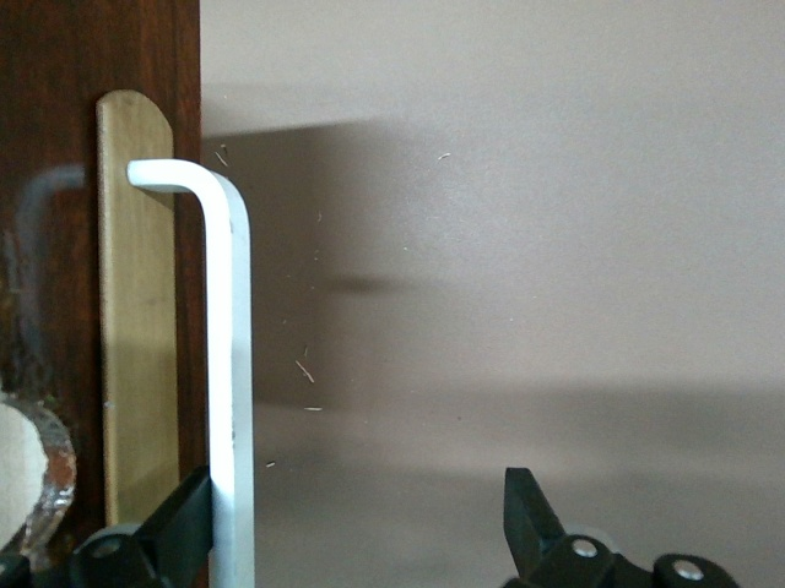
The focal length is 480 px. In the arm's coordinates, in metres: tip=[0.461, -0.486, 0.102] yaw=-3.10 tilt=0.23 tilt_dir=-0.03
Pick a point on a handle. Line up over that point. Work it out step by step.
Handle: at (229, 368)
Spot straight below the gripper: (423, 393)
Error right in the picture ~ -0.026 m
Error up in the picture ~ 0.047 m
Picture right, in the arm's axes = (cos(yaw), sin(yaw)) = (cos(-3.10), sin(-3.10)) = (-0.999, -0.042)
Picture up, in the arm's axes = (-sin(yaw), cos(yaw)) = (0.042, -0.999)
Move = error right * picture right + error up * picture up = -0.026 * (-0.999, -0.042) + 0.047 * (0.042, -0.999) = (0.028, -0.046) m
Target = tip + move = (0.461, -0.486) + (0.028, -0.046) = (0.489, -0.532) m
Length of the move = sqrt(0.028**2 + (-0.046)**2) = 0.054 m
Lined up already (within 0.02 m)? 0.054 >= 0.02, so no
